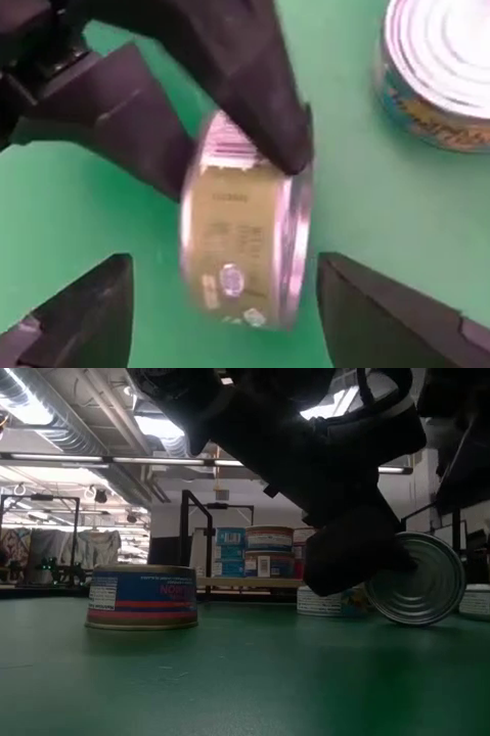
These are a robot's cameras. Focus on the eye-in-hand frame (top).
Horizontally, the green-labelled tin seen at (x=246, y=230) is offset from the gripper to the right.
Counting only the direction the gripper points, the green-labelled tin seen at (x=246, y=230) is ahead of the jaw tips by 4 cm.
